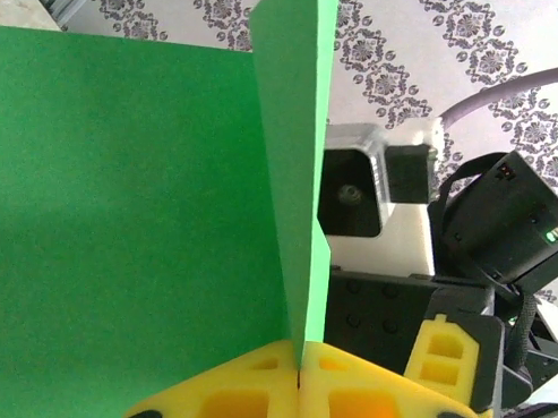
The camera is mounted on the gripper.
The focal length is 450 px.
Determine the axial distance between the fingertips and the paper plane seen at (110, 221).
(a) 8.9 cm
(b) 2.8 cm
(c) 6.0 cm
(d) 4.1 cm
d
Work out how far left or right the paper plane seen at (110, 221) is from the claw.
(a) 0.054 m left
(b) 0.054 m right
a
